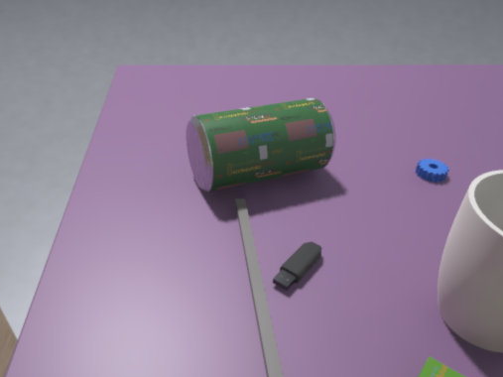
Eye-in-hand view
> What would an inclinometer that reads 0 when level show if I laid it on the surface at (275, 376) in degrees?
1
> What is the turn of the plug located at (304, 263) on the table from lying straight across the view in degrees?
54
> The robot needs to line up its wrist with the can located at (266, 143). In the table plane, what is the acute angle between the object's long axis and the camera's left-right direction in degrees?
23
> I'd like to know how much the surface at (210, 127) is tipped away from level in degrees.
20
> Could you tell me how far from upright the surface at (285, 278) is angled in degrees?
88
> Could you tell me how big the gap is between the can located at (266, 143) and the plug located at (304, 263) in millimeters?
77
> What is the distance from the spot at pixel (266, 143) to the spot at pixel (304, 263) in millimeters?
109
